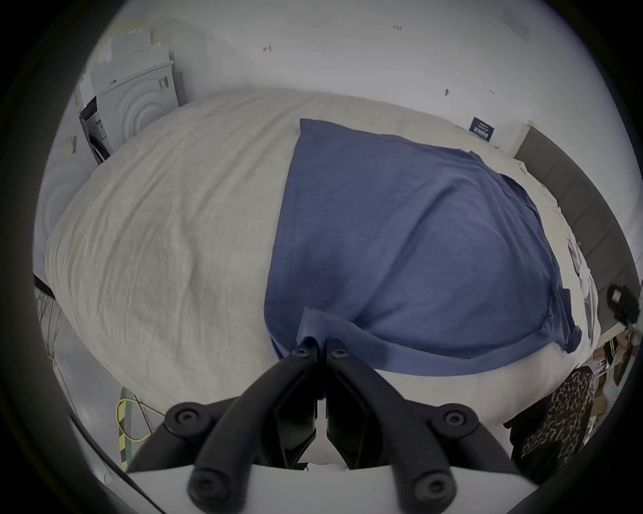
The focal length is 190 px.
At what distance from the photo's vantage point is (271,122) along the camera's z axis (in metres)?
0.37

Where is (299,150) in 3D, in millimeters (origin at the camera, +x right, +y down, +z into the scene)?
(-39, -182, 289)

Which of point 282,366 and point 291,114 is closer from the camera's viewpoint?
point 282,366

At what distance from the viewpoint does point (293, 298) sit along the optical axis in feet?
0.53

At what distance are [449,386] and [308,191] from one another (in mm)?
274

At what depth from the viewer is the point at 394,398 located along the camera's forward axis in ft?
0.18

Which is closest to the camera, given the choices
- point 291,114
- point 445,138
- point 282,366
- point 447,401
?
point 282,366

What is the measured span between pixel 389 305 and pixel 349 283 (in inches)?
1.71

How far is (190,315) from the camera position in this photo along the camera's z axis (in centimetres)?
14.3

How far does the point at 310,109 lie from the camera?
0.45 meters

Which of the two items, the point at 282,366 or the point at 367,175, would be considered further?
the point at 367,175

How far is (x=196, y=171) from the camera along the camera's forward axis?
252 mm

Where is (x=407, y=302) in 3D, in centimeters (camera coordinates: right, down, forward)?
(8.1, 4.3, 16.6)

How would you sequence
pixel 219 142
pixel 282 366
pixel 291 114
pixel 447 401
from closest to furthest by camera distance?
1. pixel 282 366
2. pixel 447 401
3. pixel 219 142
4. pixel 291 114

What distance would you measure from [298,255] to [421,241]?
146 millimetres

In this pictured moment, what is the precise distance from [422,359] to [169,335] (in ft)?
0.76

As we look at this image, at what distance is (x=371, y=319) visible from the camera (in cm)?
15.7

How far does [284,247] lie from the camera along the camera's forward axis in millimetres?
190

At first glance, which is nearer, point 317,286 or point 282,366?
point 282,366

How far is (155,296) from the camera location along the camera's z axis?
14.5cm

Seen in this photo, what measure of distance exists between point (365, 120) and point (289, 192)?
0.38 meters

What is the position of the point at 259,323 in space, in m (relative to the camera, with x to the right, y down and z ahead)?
(-0.053, 0.056, 0.149)

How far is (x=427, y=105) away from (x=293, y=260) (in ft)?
3.80
